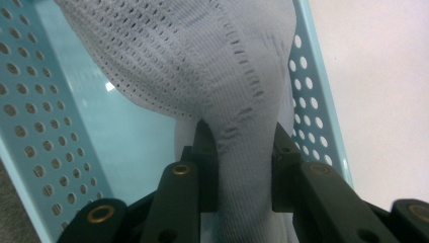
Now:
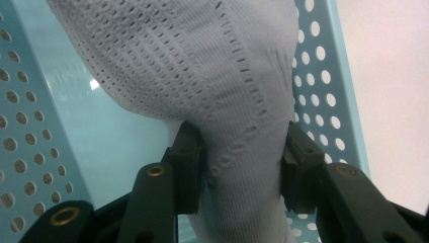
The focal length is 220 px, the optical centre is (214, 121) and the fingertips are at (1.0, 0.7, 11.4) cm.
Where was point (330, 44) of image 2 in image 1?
[309, 55]
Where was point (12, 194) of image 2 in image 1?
[51, 185]
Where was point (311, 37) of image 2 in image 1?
[295, 50]
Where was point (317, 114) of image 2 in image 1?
[305, 114]
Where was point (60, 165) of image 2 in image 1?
[85, 162]
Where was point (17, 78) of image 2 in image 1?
[49, 89]
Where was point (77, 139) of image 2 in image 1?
[98, 139]
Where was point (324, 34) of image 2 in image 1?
[304, 46]
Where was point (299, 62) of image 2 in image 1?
[288, 69]
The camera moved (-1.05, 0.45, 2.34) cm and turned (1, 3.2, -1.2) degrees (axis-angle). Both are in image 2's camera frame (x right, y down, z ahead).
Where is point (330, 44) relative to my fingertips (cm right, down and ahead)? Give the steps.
Same point in image 1: (309, 55)
Lens distortion: small
With the camera's turn undone = (309, 55) rotated by (-1, -3.2, 1.2) degrees = (296, 62)
Parallax in x = 296 - 330 = -34 px
Pixels from centre = 296 - 214 = 82 px
Depth = (focal length * move right - pixels from centre * move ahead) / parallax = (220 * (-1.05) - 82 * 2.34) / (-34) = (-231 - 191.88) / (-34) = -422.88 / (-34) = 12.4 cm
Right of the camera = (x - centre x) * depth / focal length = (330 - 214) * 12.4 / 220 = 6.5 cm
Down from the camera = (y - centre y) * depth / focal length = (44 - 121) * 12.4 / 220 = -4.3 cm
Offset = (right, down, depth) - fingertips = (6.5, -4.3, 12.4) - (1.0, 0.7, 11.4) = (5.5, -5.0, 1.0) cm
Between the fingers? no
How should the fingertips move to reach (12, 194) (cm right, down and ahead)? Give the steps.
Same point in image 1: (51, 185)
Lens distortion: small
With the camera's turn undone = (51, 185) rotated by (-1, -3.2, 1.2) degrees = (29, 188)
Parallax in x = 29 - 12 = 17 px
Pixels from centre = 29 - 214 = -185 px
Depth = (focal length * move right - pixels from centre * move ahead) / parallax = (220 * (-1.05) - (-185) * 2.34) / 17 = (-231 - (-432.9)) / 17 = 201.9 / 17 = 11.9 cm
Right of the camera = (x - centre x) * depth / focal length = (12 - 214) * 11.9 / 220 = -10.9 cm
Down from the camera = (y - centre y) * depth / focal length = (194 - 121) * 11.9 / 220 = 3.9 cm
Offset = (right, down, depth) - fingertips = (-10.9, 3.9, 11.9) - (1.0, 0.7, 11.4) = (-11.9, 3.2, 0.5) cm
Between the fingers? no
